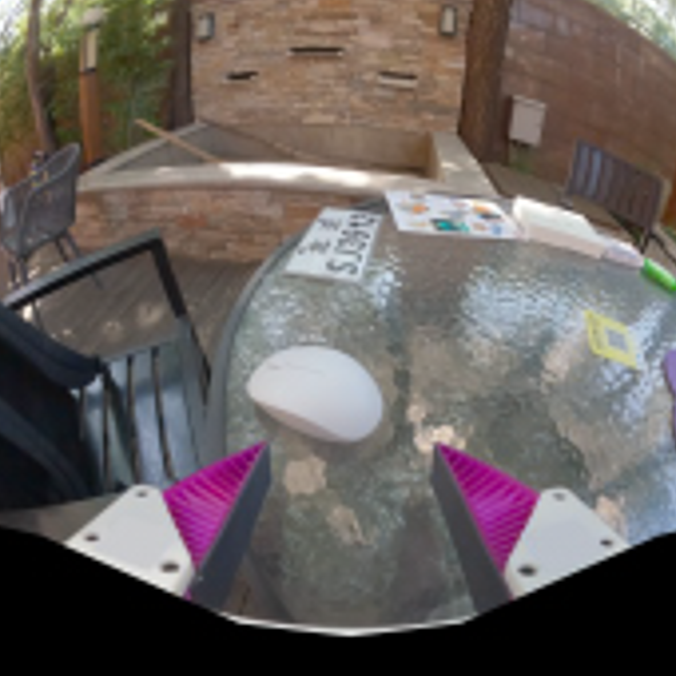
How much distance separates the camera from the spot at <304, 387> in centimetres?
22 cm
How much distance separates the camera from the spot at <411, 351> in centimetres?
29 cm
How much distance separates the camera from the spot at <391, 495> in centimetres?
20 cm
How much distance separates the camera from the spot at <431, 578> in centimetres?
16 cm
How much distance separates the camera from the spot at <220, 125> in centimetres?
286 cm
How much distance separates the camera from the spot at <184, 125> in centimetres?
285 cm
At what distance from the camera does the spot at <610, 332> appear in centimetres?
32 cm
